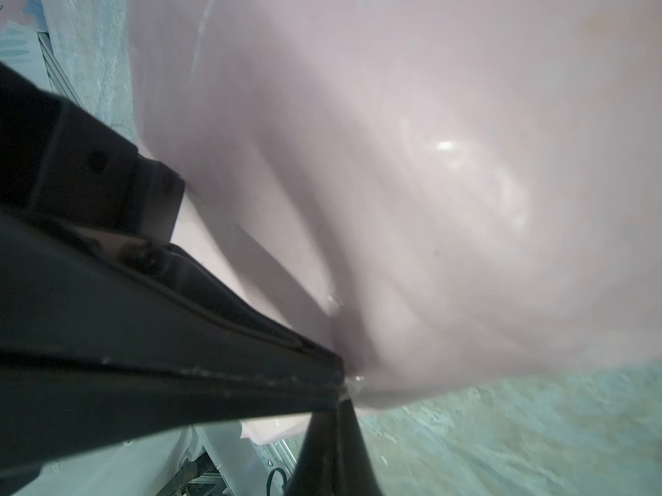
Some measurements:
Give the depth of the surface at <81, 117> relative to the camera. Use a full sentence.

The surface at <81, 117> lies at roughly 3.3 inches from the camera.

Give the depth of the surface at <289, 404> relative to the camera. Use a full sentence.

The surface at <289, 404> lies at roughly 2.7 inches from the camera.

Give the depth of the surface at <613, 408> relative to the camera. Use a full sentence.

The surface at <613, 408> lies at roughly 4.2 inches from the camera.

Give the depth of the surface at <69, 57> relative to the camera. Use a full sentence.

The surface at <69, 57> lies at roughly 16.8 inches from the camera.

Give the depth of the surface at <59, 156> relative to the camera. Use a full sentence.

The surface at <59, 156> lies at roughly 3.2 inches from the camera.

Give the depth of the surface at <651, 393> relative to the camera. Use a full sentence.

The surface at <651, 393> lies at roughly 3.8 inches from the camera.

